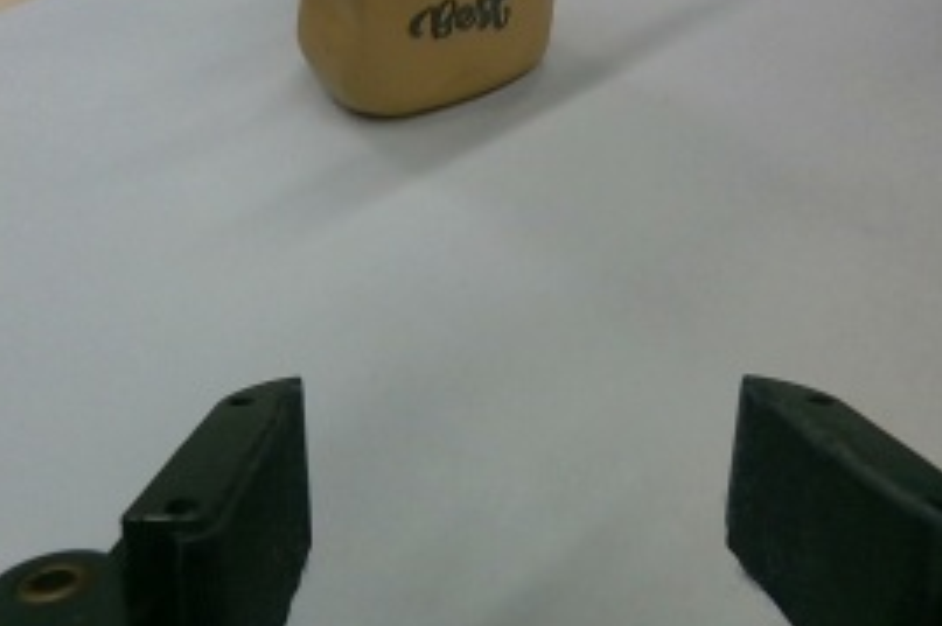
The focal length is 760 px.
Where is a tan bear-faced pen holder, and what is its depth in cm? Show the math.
Position in the image: (425, 29)
Opposite edges: (299, 36), (548, 36)
Span in pixels = 548 - 299 = 249 px
Real span ~ 8.0 cm
Distance from the camera = focal length * real span / span in pixels = 760 * 8.0 / 249 = 24.4 cm
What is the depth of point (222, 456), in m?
0.081
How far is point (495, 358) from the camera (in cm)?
18.9
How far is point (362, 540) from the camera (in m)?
0.163
